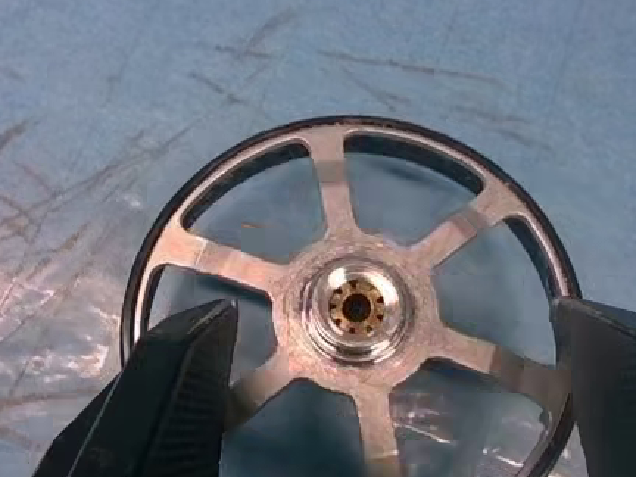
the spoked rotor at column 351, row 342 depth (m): 0.103
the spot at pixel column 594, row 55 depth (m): 0.160
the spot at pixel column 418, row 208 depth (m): 0.143
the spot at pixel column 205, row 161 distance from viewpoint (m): 0.145
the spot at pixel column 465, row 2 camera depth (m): 0.162
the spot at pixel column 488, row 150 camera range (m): 0.149
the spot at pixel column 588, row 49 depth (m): 0.160
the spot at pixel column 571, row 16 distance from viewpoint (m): 0.163
